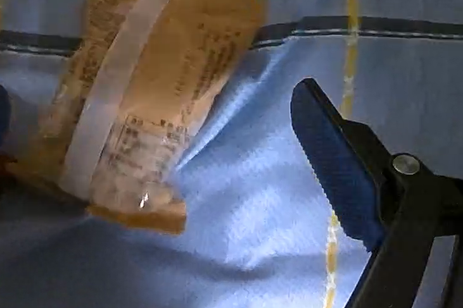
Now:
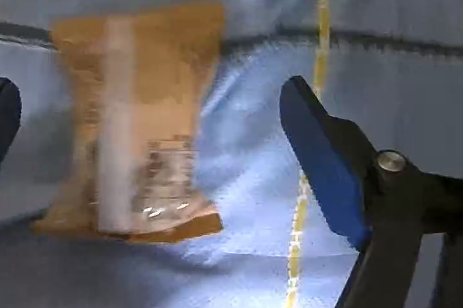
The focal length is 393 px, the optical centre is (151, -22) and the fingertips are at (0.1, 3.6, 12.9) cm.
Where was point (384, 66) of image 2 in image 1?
[412, 51]
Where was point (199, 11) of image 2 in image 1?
[228, 0]
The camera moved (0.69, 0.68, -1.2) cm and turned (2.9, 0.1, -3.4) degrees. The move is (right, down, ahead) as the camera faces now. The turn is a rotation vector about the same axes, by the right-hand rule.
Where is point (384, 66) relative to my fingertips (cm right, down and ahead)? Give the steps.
In image 1: (412, 51)
Lens distortion: too large to triangulate
Depth by eye ≈ 16.0 cm
Right of the camera ≈ 11.0 cm
Down from the camera ≈ 4.2 cm
From the fingertips = (right, down, depth) - fingertips = (11.0, 4.2, 16.0) - (0.1, 3.6, 12.9) = (10.9, 0.6, 3.1) cm
Between the fingers? no
